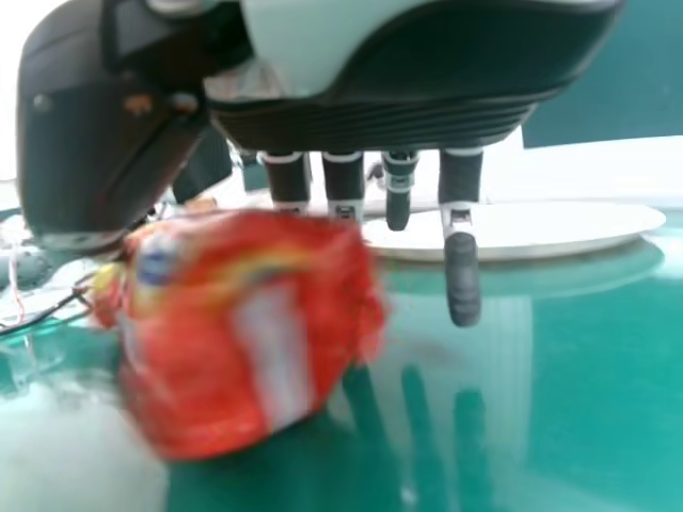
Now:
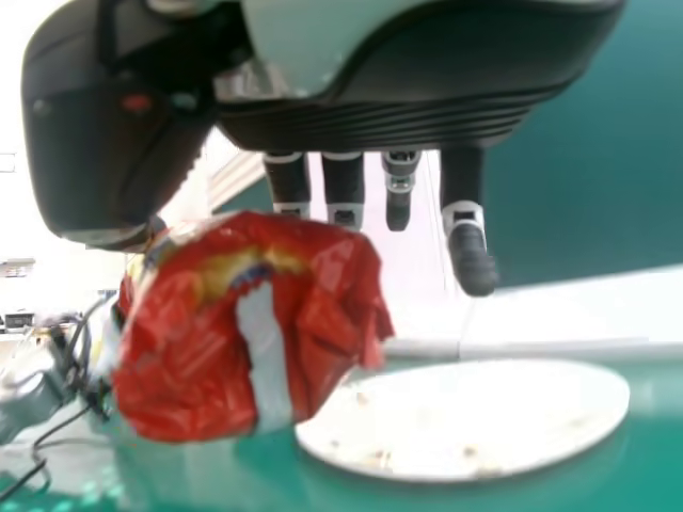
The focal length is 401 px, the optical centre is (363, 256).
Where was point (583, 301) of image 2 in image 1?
[616, 147]
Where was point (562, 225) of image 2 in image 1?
[595, 75]
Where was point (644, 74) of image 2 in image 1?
out of view
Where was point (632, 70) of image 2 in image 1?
out of view
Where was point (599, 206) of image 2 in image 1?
[630, 58]
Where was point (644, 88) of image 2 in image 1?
out of view
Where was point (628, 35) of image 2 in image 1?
out of view
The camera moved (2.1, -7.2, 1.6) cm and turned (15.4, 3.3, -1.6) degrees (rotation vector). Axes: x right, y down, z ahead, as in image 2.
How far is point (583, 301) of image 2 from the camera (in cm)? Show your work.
In image 1: (616, 147)
Lens distortion: too large to triangulate
Estimated depth ≈ 53.8 cm
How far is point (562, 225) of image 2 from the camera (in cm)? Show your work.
In image 1: (595, 75)
Lens distortion: too large to triangulate
Estimated depth ≈ 60.9 cm
